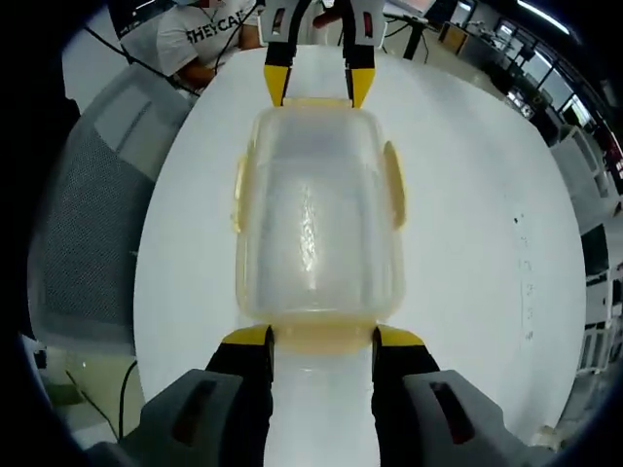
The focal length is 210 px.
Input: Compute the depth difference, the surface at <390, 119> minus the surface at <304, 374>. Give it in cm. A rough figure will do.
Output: approximately 11 cm
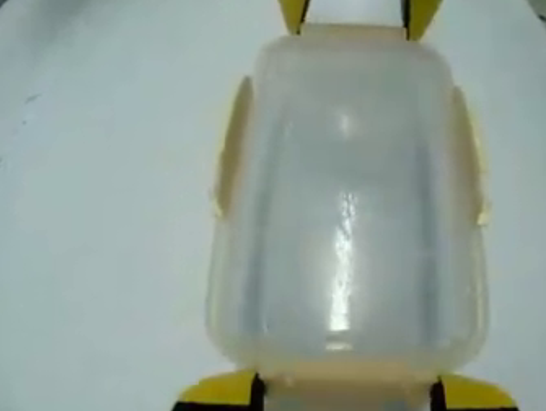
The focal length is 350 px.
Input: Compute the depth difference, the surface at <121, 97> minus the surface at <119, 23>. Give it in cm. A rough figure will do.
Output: approximately -7 cm
